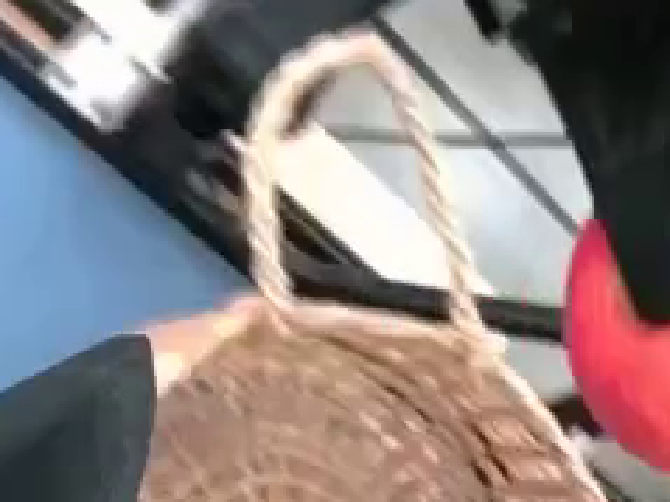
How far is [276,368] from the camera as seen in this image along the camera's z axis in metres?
0.568

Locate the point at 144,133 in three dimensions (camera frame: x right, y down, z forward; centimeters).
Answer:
(-12.7, -8.0, 61.8)

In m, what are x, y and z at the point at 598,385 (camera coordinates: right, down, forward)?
(0.059, 0.030, 0.200)

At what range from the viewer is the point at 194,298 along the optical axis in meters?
0.618

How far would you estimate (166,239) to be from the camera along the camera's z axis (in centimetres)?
62.0

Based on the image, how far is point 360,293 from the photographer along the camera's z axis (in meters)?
0.666

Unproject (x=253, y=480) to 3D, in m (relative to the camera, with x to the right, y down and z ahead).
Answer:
(-0.048, 0.139, 0.562)

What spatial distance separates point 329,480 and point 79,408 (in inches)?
20.80

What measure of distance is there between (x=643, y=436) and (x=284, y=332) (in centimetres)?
19.9

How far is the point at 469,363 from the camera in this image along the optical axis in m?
0.434

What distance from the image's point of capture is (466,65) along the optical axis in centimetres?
267.7

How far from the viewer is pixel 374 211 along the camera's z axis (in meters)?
0.777

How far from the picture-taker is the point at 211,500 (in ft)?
1.768

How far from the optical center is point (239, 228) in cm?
64.8
